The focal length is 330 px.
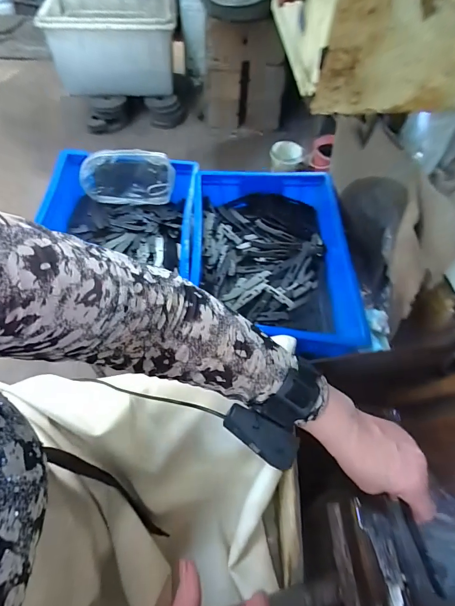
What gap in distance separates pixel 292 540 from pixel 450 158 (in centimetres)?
57.1

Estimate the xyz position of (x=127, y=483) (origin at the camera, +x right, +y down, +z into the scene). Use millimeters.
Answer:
(-111, 200, 370)

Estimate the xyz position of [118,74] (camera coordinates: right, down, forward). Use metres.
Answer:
(-0.606, -1.273, 1.860)

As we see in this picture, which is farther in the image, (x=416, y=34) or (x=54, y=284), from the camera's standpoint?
(x=416, y=34)

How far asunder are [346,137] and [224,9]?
5.136 feet

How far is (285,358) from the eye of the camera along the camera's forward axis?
1.024ft

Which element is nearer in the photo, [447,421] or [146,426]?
[146,426]

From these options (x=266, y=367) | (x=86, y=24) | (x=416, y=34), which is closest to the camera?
(x=266, y=367)

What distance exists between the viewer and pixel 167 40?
1.745 metres

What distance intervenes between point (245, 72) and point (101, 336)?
2.386 metres

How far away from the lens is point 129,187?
753 millimetres

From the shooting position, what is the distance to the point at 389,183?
538 millimetres

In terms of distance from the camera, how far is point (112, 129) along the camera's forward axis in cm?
206.0

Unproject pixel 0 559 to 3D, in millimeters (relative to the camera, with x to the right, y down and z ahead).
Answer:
(-121, 137, 179)

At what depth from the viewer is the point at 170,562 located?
0.386 meters

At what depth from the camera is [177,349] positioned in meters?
0.282

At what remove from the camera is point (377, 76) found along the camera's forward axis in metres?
0.358

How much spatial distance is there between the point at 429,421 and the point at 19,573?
0.480 metres

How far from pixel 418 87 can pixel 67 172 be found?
28.03 inches

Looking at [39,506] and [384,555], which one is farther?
[384,555]

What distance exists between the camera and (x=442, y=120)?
1.386 ft

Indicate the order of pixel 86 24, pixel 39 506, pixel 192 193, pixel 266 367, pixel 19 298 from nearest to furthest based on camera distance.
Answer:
1. pixel 19 298
2. pixel 39 506
3. pixel 266 367
4. pixel 192 193
5. pixel 86 24

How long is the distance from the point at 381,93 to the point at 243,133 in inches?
78.99
